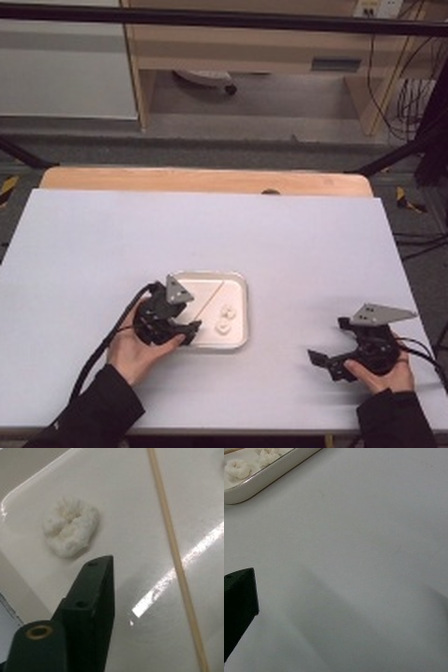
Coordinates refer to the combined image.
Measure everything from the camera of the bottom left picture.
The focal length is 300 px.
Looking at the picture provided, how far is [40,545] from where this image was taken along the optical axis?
13.5cm

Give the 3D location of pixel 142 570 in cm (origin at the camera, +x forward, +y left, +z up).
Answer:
(12.5, -1.3, -0.4)

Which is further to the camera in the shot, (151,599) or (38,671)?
(151,599)

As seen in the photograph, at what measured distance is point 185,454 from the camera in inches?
5.68

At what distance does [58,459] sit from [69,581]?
0.209 feet

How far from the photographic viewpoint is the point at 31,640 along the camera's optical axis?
0.206 feet

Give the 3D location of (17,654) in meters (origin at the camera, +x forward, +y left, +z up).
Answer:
(0.059, 0.018, -0.018)

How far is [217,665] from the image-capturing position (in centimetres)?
10.7

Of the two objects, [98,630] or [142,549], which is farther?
[142,549]

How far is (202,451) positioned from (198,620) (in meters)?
0.082

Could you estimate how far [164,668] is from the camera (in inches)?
4.29

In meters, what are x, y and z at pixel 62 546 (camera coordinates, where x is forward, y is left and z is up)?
(0.126, 0.020, 0.005)

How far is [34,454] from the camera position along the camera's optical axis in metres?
0.145

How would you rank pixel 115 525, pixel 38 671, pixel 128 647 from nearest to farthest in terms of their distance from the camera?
pixel 38 671
pixel 128 647
pixel 115 525

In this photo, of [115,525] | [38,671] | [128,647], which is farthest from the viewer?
[115,525]

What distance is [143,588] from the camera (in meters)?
0.122

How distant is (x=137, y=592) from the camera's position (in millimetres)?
121

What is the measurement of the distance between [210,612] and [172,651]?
21 millimetres

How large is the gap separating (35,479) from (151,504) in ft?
0.187

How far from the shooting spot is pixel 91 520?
0.129 meters

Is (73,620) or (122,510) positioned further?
(122,510)

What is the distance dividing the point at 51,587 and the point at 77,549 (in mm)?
19

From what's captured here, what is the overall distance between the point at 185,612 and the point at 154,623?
0.042 ft
